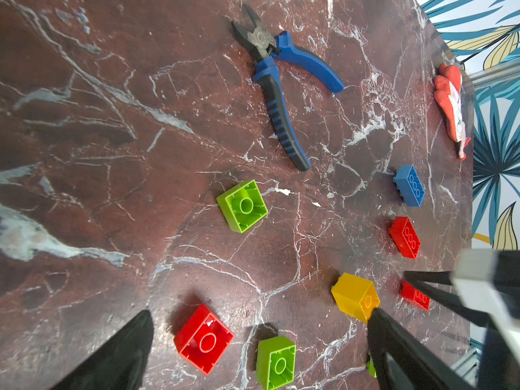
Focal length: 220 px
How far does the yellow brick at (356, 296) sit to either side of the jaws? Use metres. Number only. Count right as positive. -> +0.11
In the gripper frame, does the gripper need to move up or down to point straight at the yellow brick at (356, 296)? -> down
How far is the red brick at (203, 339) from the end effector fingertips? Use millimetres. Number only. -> 103
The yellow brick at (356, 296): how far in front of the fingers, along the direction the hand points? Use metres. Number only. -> 0.11
